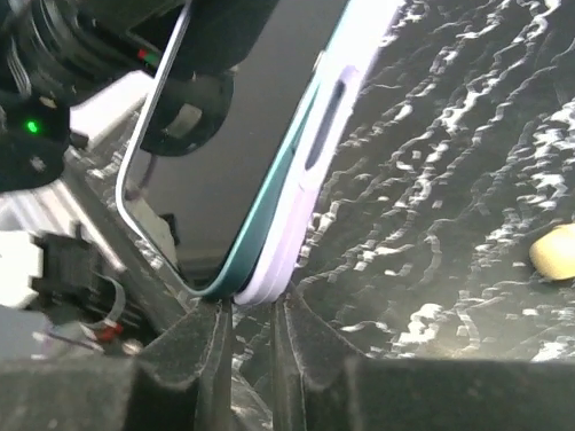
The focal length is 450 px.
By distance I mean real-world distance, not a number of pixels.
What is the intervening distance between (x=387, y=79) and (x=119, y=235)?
0.42 metres

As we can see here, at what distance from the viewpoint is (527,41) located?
0.57 meters

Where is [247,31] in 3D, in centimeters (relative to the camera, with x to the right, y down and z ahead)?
(-1.0, -4.7, 11.6)

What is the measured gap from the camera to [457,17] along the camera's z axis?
616 mm

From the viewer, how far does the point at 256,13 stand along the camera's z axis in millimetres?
116

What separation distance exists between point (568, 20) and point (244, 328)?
0.54 meters

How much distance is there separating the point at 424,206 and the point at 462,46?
0.23 m

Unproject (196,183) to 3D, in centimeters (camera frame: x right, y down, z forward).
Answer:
(-2.4, -0.8, 11.7)

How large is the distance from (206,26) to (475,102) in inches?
19.68

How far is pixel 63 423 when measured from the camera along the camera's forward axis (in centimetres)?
3.5

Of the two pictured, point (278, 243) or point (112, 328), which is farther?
point (112, 328)

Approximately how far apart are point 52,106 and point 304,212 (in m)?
0.20

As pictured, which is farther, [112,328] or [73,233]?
[73,233]

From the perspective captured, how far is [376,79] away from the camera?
606 mm

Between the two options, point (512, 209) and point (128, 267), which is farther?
point (128, 267)

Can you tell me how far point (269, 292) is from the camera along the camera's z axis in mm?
114

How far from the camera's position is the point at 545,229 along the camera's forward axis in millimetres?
473

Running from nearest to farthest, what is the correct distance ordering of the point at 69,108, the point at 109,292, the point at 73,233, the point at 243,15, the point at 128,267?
1. the point at 243,15
2. the point at 69,108
3. the point at 109,292
4. the point at 128,267
5. the point at 73,233

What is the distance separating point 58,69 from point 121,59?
0.04m

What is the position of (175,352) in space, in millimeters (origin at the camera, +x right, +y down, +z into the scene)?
(-21, 26, 83)

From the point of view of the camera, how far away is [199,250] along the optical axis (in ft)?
0.37

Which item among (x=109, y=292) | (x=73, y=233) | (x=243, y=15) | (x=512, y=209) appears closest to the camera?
(x=243, y=15)

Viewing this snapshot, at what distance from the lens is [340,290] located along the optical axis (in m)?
0.50
